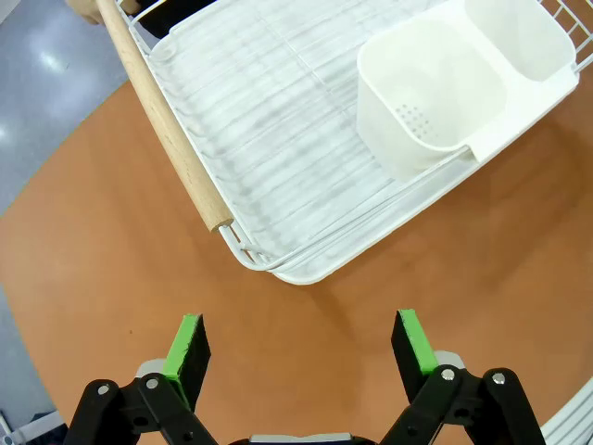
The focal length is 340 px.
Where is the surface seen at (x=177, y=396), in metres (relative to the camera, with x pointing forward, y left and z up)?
(0.085, 0.034, -0.049)

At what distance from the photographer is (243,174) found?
0.305 meters

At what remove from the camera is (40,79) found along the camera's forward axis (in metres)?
1.188

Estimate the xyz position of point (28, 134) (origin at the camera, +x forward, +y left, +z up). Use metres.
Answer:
(1.152, 1.231, 0.426)

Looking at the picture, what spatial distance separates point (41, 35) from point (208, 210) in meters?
2.020

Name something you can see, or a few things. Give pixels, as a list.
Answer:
- white cutlery cup [431, 93]

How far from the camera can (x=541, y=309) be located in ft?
0.841

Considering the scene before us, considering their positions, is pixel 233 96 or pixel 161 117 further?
pixel 233 96

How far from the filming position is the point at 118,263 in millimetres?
314

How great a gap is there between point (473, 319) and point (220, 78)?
341mm

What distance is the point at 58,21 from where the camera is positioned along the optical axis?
122.6 centimetres

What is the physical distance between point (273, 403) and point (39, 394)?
1.405m

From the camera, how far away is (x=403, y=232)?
283 millimetres

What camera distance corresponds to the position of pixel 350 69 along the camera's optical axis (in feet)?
1.007

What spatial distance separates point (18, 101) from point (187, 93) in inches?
64.23

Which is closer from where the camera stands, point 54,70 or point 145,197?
point 145,197

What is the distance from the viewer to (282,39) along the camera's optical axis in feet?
1.046

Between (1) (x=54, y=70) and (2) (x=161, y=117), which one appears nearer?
(2) (x=161, y=117)
